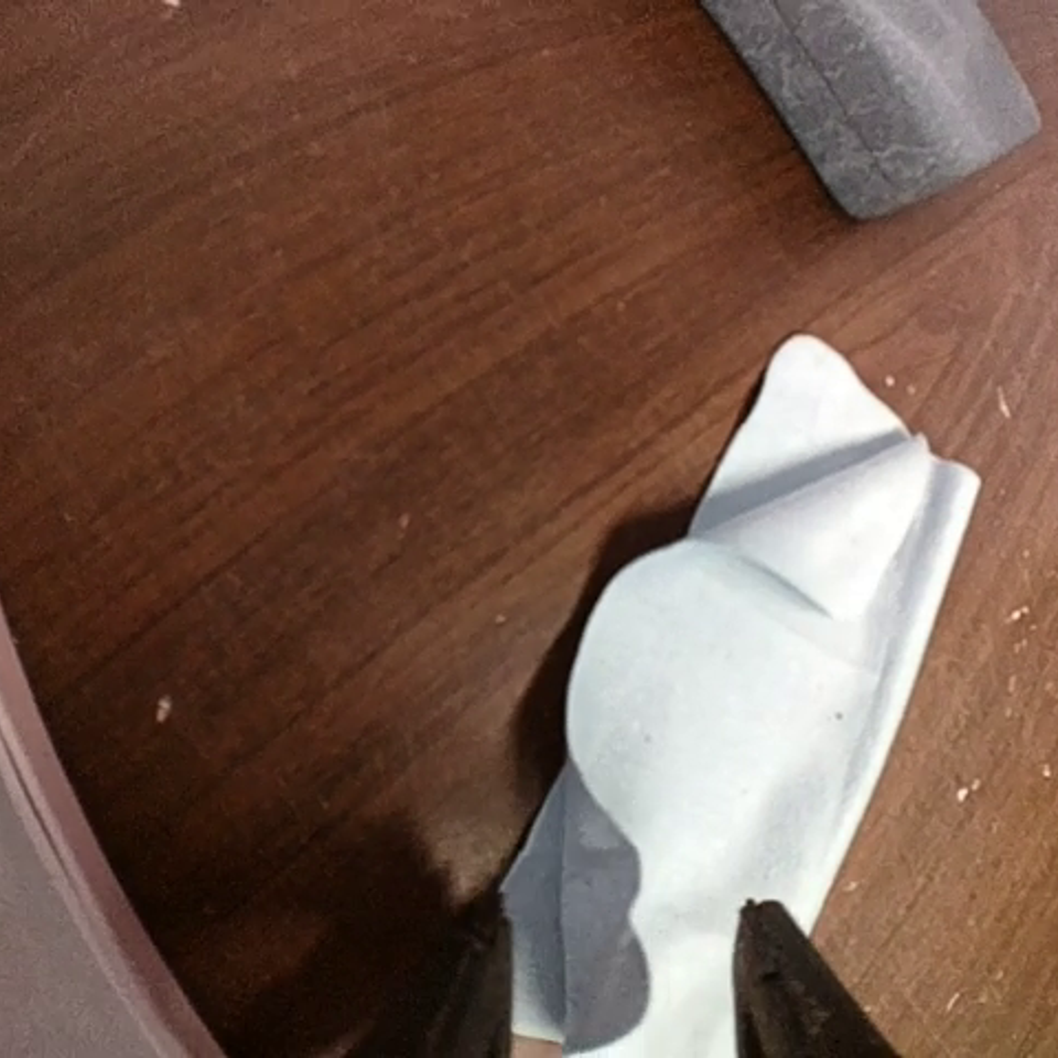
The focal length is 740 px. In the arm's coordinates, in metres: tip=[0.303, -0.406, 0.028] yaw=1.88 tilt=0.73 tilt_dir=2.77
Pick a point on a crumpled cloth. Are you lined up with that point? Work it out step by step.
Crumpled cloth: pixel (752, 682)
Spot straight below the gripper: (585, 909)
Offset right in the picture ≈ 0.035 m
Offset up in the picture ≈ 0.034 m
Picture right, in the arm's axes = (cos(yaw), sin(yaw)) = (cos(1.88), sin(1.88)) = (-0.304, 0.953)
Picture up, in the arm's axes = (-sin(yaw), cos(yaw)) = (-0.953, -0.304)
Move = offset right × picture right + offset up × picture up = 0.035 × (-0.304, 0.953) + 0.034 × (-0.953, -0.304) = (-0.043, 0.023) m
Goal = tip + move = (0.303, -0.406) + (-0.043, 0.023) = (0.260, -0.383) m
Length of the move = √((-0.043)² + 0.023²) = 0.049 m
Lined up (within 0.02 m)? 0.049 ≥ 0.02, so no
